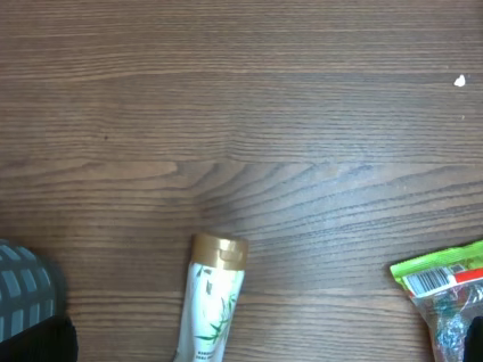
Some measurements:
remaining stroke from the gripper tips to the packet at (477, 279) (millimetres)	198
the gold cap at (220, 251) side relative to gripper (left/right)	left
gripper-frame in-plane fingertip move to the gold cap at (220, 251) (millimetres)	37 to the left, then 94 down
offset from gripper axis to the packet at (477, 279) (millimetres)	191 to the right, then 133 down
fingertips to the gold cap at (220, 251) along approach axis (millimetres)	185
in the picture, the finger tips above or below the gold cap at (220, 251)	below
